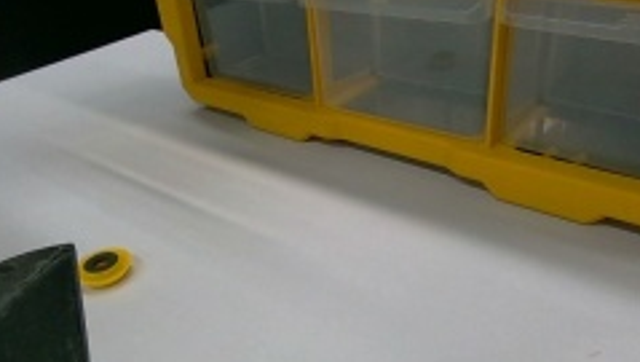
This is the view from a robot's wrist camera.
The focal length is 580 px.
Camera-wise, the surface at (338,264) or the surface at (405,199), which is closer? surface at (338,264)
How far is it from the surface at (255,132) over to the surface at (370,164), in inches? 4.0
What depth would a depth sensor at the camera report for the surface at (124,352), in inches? 9.4
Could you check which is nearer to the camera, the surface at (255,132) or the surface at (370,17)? surface at (370,17)
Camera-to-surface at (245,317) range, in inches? 9.8
